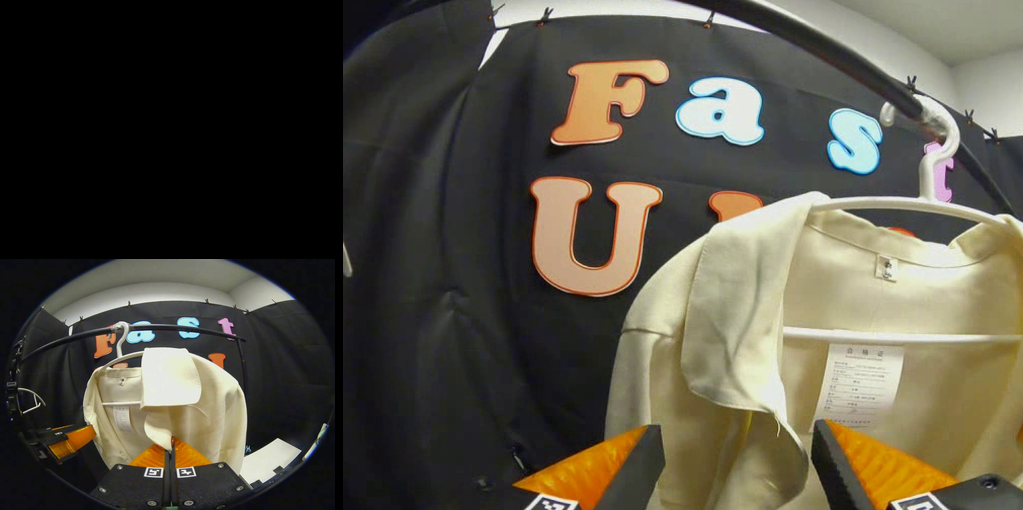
What is the depth value of the cream shirt located at (901, 370)? In inches, please.
=> 6.7
camera to the point at (662, 101) distance pls
In inches, please.
=> 32.9
If you measured straight from the point at (503, 459) to the cream shirt located at (901, 370) with a ruler, what would you get? In inches, please.
=> 46.3
Compute the depth of the point at (680, 189) in camera coordinates. In inches, please.
=> 32.8
Give the depth of the point at (655, 129) relative to the camera. In inches, please.
=> 32.7
